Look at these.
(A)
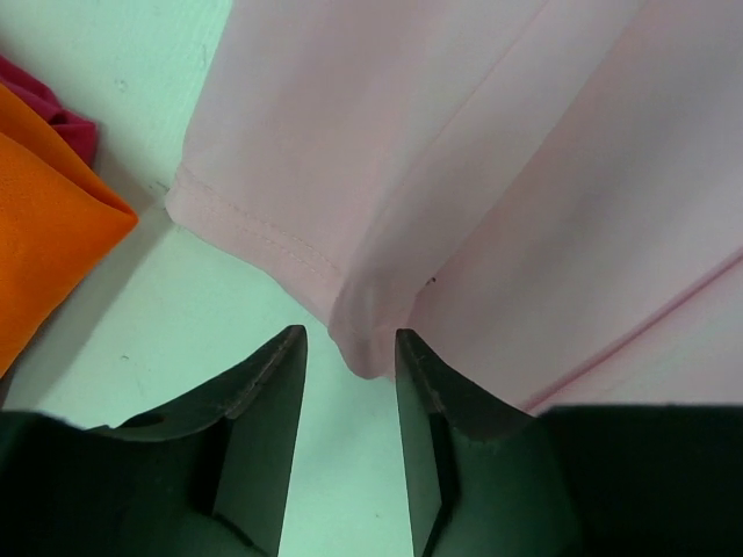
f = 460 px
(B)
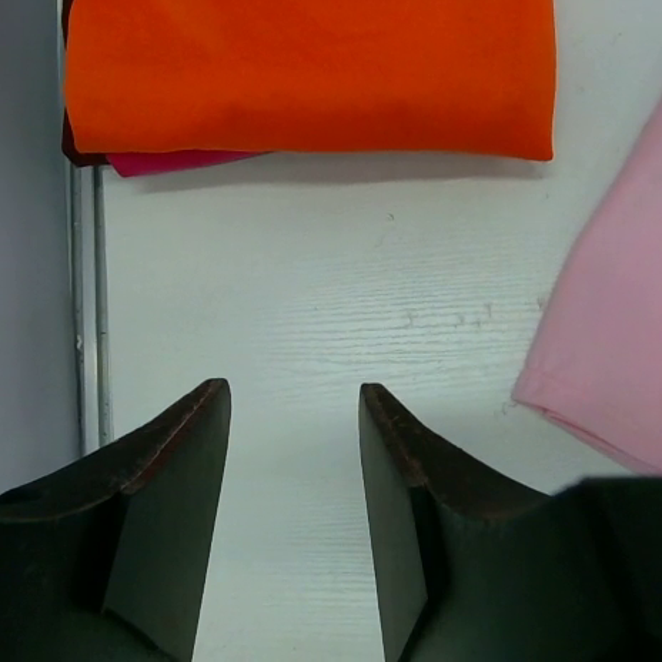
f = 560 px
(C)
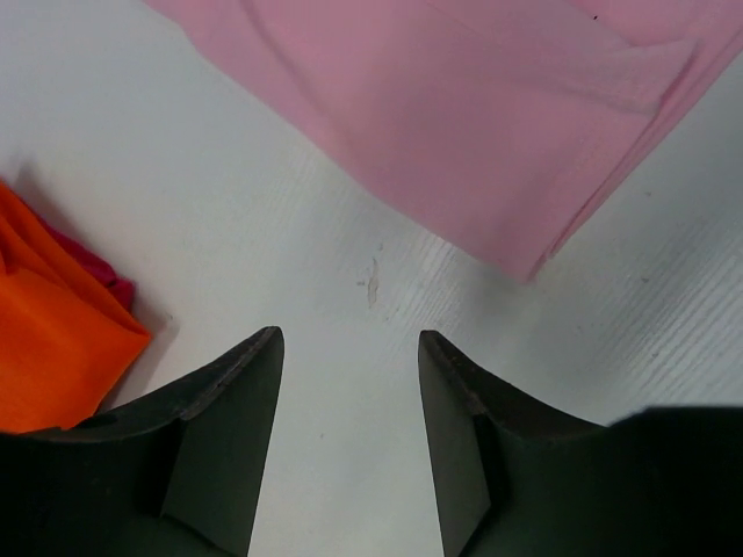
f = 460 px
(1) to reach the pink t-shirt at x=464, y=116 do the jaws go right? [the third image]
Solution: Yep.
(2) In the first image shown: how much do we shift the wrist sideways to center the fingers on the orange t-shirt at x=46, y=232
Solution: For the orange t-shirt at x=46, y=232: 0.112 m left.
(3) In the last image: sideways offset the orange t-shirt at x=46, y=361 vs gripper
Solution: 0.211 m left or so.
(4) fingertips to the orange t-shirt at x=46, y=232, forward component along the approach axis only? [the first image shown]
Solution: Around 0.037 m forward.
